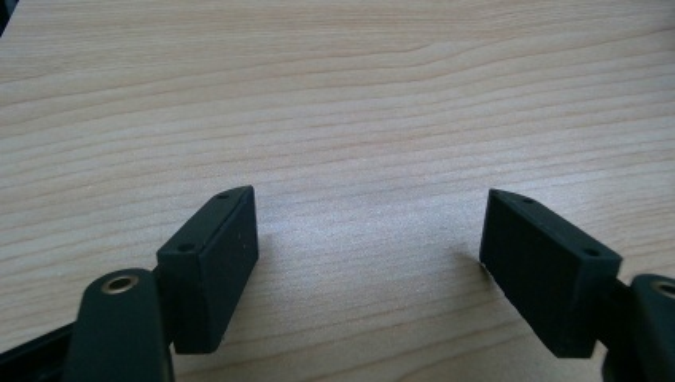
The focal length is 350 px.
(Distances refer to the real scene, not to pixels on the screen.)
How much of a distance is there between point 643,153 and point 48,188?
225mm

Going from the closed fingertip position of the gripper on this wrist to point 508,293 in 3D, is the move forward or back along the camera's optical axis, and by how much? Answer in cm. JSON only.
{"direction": "back", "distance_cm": 2.9}

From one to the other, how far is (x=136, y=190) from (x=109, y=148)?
0.075 ft

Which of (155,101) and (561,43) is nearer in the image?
(155,101)

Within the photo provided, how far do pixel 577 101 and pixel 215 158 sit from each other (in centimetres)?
15.3

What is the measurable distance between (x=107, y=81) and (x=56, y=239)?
7.0cm

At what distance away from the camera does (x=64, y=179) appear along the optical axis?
0.123 meters

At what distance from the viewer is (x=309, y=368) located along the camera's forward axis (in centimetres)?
9.7

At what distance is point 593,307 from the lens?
0.211ft

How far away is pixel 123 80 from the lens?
14.5 cm

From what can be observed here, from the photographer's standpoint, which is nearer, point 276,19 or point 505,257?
point 505,257

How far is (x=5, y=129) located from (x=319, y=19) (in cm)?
13.7

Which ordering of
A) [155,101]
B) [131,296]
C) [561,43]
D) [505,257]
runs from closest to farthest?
[131,296] < [505,257] < [155,101] < [561,43]

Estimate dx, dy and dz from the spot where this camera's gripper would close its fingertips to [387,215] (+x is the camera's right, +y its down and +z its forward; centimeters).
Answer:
(0.8, 0.1, 0.7)

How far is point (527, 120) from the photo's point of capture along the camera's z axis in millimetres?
143

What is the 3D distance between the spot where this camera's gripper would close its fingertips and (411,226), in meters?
0.017

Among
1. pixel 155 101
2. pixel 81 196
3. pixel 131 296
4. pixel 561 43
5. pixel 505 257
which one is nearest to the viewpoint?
pixel 131 296

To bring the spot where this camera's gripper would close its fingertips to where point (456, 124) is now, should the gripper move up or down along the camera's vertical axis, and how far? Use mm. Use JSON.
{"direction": "up", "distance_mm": 34}

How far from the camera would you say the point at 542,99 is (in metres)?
0.148

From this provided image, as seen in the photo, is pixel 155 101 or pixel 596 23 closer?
pixel 155 101

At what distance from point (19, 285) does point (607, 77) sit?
0.239m

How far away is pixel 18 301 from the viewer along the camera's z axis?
0.103 m

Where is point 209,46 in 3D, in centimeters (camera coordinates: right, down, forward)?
(-5.8, -6.5, 15.6)

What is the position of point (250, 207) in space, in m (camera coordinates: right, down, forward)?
(-0.022, 0.004, 0.088)

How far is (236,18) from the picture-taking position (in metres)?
0.165

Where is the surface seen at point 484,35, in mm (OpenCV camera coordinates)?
(71, -75, 165)

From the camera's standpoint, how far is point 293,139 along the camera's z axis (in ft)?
0.440
